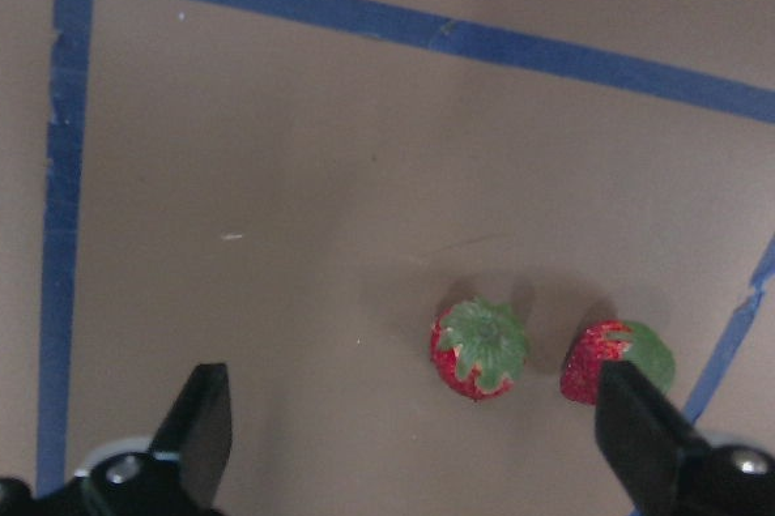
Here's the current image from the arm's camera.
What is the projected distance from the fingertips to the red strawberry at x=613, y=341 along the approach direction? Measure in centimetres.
4.3cm
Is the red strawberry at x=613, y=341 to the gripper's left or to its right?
Right
